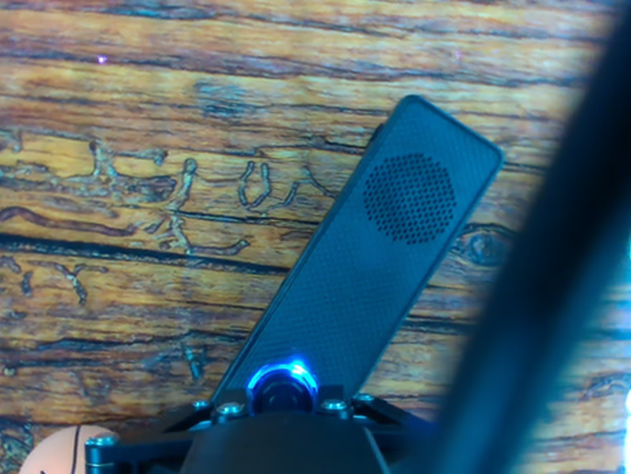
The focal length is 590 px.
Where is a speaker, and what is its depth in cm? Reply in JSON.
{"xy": [429, 165], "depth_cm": 28.5}
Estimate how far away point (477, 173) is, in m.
0.28
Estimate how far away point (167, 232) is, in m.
0.33
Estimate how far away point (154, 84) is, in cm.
32.6
